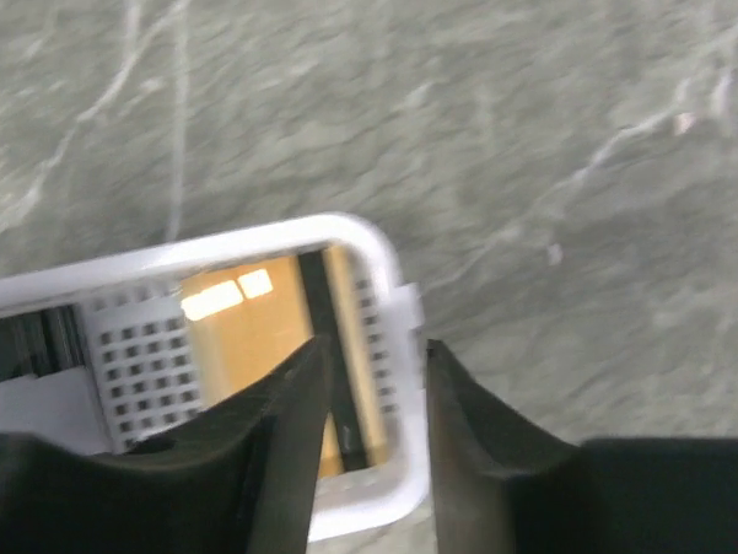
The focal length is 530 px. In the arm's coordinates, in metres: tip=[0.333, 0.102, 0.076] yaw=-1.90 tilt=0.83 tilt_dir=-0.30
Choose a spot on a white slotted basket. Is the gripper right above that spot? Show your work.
White slotted basket: pixel (132, 394)
Going straight down, the gripper lands at: (384, 332)
Gap right in the picture ≈ -0.106 m
Gap up in the picture ≈ -0.031 m
Picture right, in the arm's axes = (cos(yaw), sin(yaw)) = (cos(-1.90), sin(-1.90)) = (-0.323, -0.946)
Picture up, in the arm's axes = (-sin(yaw), cos(yaw)) = (0.946, -0.323)
Move = gap right · picture right + gap up · picture up = -0.106 · (-0.323, -0.946) + (-0.031) · (0.946, -0.323) = (0.005, 0.110) m
Goal = tip + move = (0.333, 0.102) + (0.005, 0.110) = (0.338, 0.212) m
Length of the move = √(0.005² + 0.110²) = 0.110 m
Lined up (within 0.02 m)? 0.110 ≥ 0.02, so no
